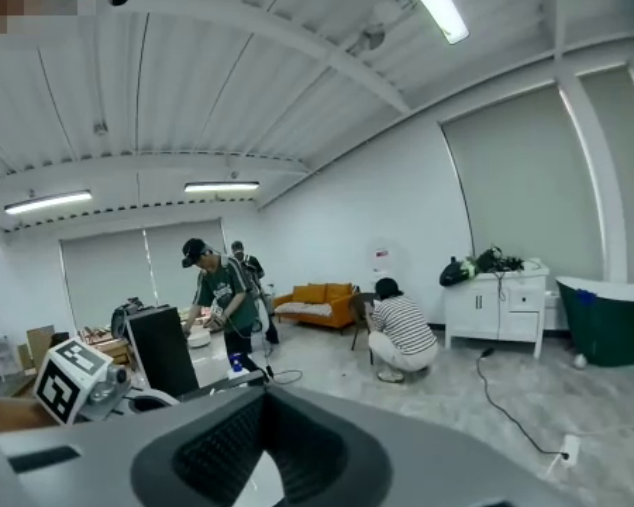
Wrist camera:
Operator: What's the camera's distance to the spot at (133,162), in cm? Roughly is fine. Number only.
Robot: 185
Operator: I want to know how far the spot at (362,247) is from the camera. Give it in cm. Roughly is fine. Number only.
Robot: 334
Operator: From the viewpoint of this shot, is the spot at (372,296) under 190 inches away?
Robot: Yes
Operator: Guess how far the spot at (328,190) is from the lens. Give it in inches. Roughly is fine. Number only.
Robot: 145
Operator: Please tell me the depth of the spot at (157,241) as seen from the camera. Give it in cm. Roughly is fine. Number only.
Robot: 364
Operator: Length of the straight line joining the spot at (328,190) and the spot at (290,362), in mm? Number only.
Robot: 2763
